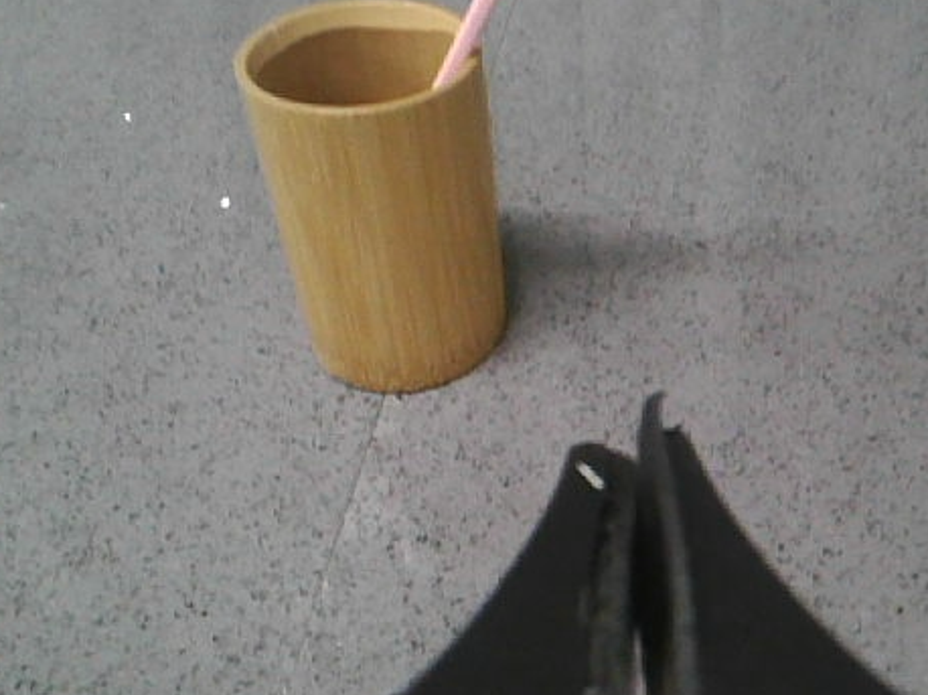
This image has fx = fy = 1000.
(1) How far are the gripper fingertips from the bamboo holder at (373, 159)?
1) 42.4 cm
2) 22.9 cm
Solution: 2) 22.9 cm
